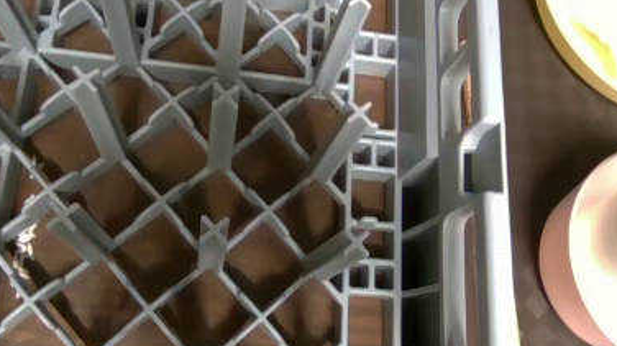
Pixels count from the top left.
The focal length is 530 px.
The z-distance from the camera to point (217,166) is 26.8 cm.
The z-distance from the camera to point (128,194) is 27.5 cm.
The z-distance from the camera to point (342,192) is 28.7 cm.
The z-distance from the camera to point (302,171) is 29.4 cm.
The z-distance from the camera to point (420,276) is 26.9 cm.
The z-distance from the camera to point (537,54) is 35.2 cm.
